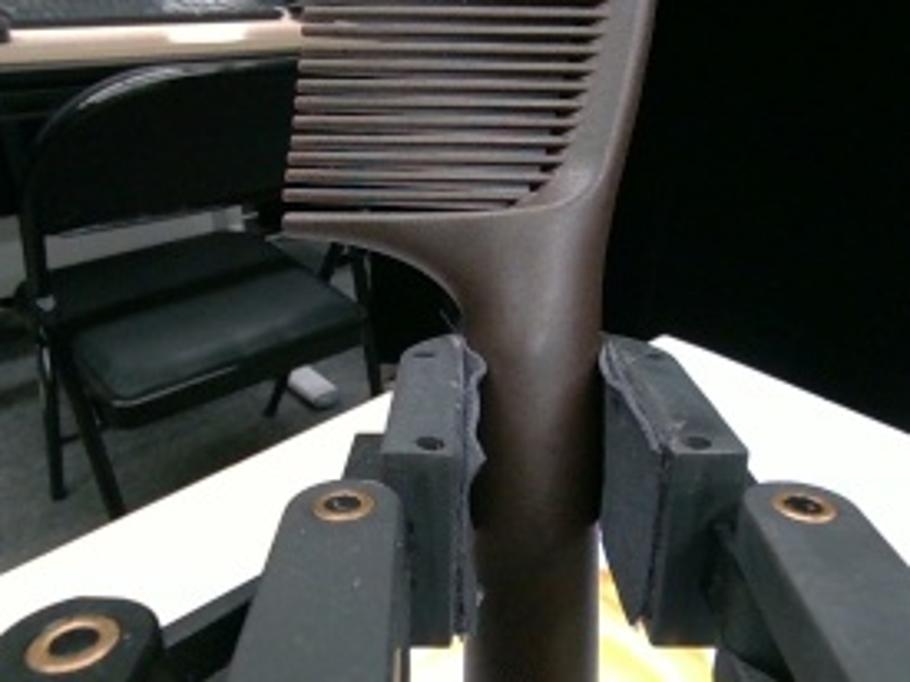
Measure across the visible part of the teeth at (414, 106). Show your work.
Real span ≈ 4.1 cm
Endpoints: (295, 108), (582, 104)
Span in pixels = √((582 - 295)² + (108 - 104)²) = 287 px
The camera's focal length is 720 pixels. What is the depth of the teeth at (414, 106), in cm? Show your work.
Depth = focal length × real span / span in pixels = 720 × 4.1 / 287 = 10.3 cm
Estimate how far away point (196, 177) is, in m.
0.801
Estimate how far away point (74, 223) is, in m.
0.752
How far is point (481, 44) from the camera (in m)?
0.101
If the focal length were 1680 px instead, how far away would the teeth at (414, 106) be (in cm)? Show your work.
Depth = focal length × real span / span in pixels = 1680 × 4.1 / 287 = 24.0 cm
